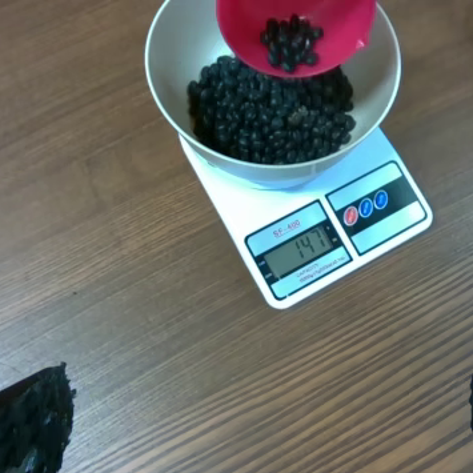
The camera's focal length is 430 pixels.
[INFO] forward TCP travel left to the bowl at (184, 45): 10.8 inches
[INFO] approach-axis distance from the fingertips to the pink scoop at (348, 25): 8.4 inches
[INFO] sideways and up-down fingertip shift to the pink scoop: right by 1.5 inches, up by 2.9 inches
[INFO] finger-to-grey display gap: 9.5 inches
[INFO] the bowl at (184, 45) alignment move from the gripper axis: left by 2.8 inches, up by 2.4 inches
